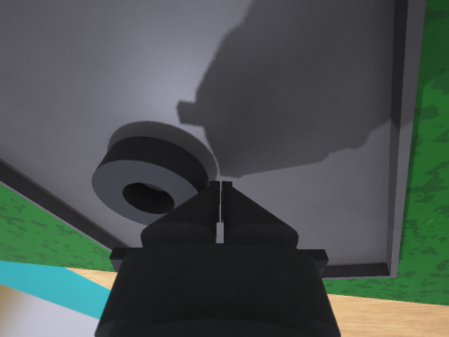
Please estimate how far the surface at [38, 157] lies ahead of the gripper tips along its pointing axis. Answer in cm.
2.5 centimetres
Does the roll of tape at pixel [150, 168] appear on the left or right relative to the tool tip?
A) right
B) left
B) left
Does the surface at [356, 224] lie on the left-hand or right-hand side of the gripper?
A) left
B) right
B) right
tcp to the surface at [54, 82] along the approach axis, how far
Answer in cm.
1.0 centimetres
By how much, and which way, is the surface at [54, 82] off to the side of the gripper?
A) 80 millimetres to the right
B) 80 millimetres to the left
B) 80 millimetres to the left
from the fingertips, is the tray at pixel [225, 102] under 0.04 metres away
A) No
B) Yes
A) No
